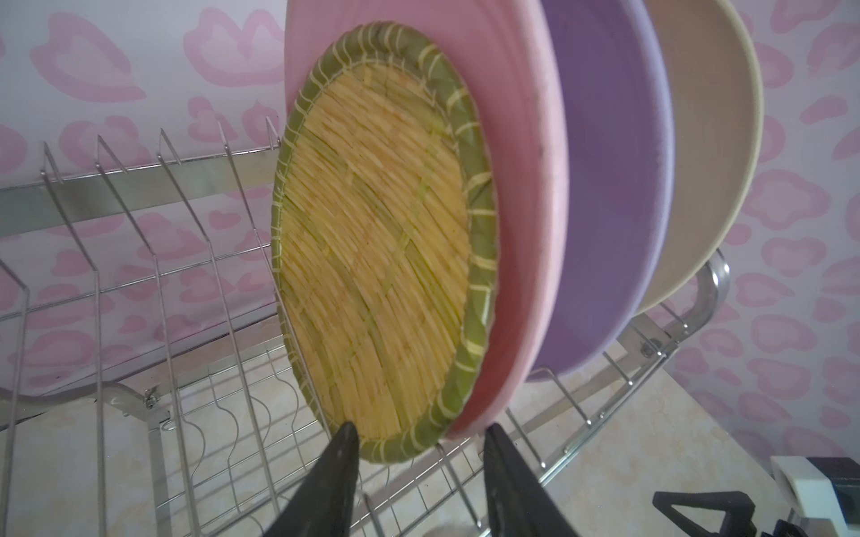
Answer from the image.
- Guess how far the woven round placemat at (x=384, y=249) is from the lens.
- 0.131 m
